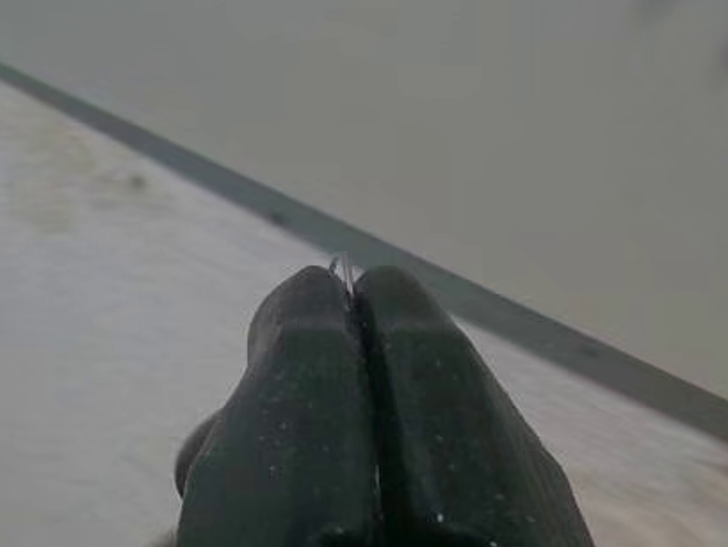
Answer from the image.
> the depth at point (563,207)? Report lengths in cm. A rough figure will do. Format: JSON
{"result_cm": 14}
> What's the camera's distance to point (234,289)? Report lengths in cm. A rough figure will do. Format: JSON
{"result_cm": 20}
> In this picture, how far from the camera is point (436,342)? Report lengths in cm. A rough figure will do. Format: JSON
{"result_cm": 7}
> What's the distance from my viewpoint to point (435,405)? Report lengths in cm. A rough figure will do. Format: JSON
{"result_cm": 7}
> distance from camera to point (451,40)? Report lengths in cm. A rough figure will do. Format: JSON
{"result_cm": 14}
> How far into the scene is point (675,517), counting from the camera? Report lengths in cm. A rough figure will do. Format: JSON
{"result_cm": 15}
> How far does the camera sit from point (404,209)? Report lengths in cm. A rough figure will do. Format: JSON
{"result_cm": 16}
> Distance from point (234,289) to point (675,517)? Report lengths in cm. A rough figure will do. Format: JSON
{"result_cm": 12}
